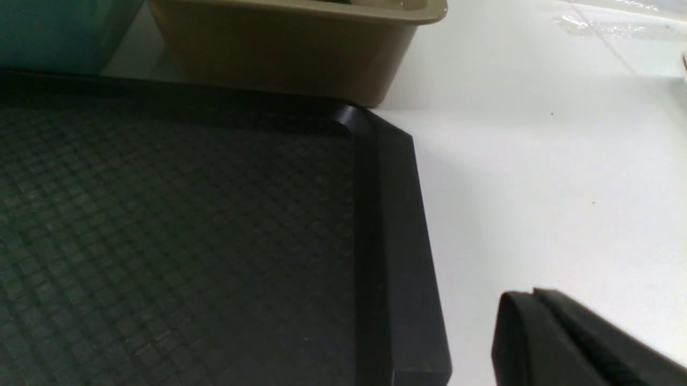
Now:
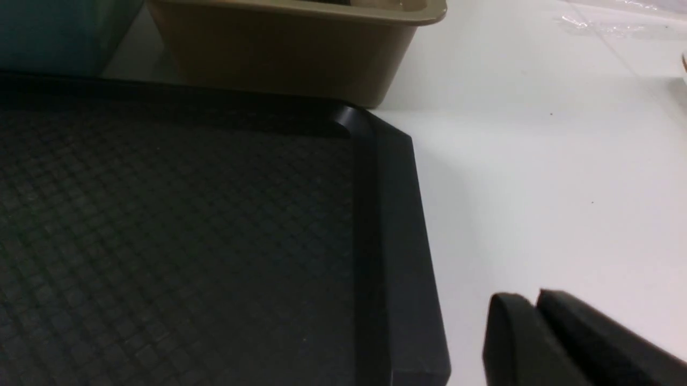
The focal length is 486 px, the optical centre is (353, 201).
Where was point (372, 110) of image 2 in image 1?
[373, 109]
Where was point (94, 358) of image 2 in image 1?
[95, 356]
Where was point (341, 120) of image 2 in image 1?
[342, 119]
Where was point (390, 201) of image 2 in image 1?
[391, 201]
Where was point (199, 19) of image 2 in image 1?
[200, 17]
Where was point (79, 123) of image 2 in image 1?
[79, 121]
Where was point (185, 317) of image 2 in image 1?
[186, 315]
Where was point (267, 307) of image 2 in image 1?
[267, 306]
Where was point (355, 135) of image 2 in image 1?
[355, 135]
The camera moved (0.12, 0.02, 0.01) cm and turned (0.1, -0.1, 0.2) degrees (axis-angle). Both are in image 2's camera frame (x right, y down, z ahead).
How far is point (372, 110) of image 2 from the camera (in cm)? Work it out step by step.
In image 1: (373, 109)
Lens distortion: small
Corrected for the turn = (373, 109) rotated by (-0.1, 0.1, -0.2) degrees = (374, 110)
Disparity in x = 374 - 372 = 2 px, too small to triangulate
Depth by eye ~ 40.7 cm
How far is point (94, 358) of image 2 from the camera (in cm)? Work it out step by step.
In image 1: (95, 356)
Lens distortion: small
Corrected for the turn = (95, 356) rotated by (-0.1, 0.1, -0.2) degrees = (96, 358)
Disparity in x = 96 - 94 = 2 px, too small to triangulate
Depth by eye ~ 22.5 cm
